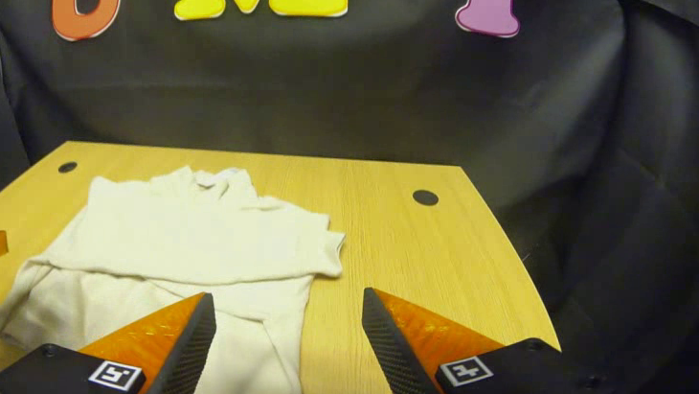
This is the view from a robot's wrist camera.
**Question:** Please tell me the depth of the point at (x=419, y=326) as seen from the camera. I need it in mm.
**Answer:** 116 millimetres

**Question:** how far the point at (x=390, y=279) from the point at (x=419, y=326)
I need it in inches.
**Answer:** 12.5 inches

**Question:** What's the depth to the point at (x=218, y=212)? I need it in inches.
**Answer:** 18.7 inches

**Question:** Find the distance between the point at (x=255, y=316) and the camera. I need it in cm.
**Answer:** 32.3 centimetres

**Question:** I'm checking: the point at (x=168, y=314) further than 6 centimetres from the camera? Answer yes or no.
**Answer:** Yes

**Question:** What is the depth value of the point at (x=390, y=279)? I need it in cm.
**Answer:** 42.4 centimetres

